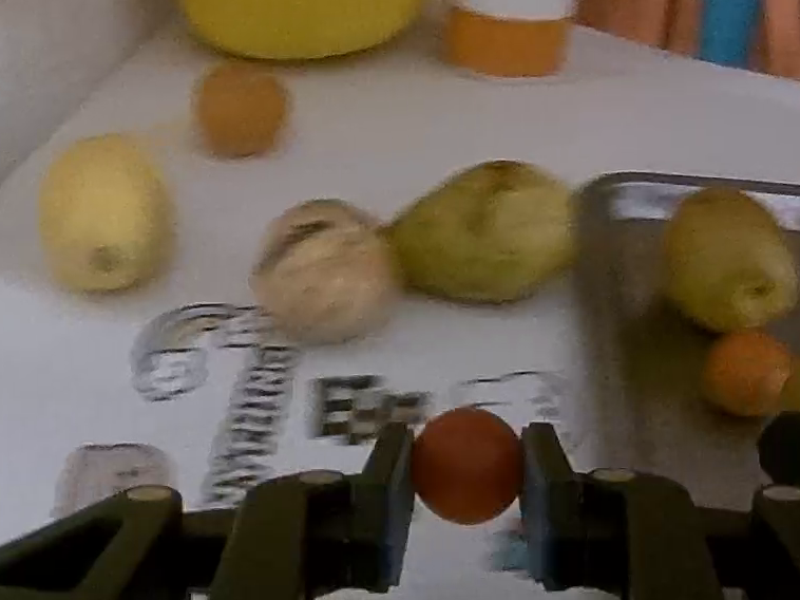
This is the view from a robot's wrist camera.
### Is the pear @ [497, 228] more than 6in wide, edge to edge? Answer in JSON.
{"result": false}

### Depth check: which is nearer the camera, the metal tray @ [655, 418] or the small red tomato @ [468, 456]? Answer in JSON.
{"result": "small red tomato"}

### Roughly how far is the small red tomato @ [468, 456] from the pear @ [497, 228] in the actual scene in inches? Answer in JSON.
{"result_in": 5.3}

### distance camera the yellow fruit @ [103, 209]
[inches] Answer in JSON.
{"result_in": 9.9}

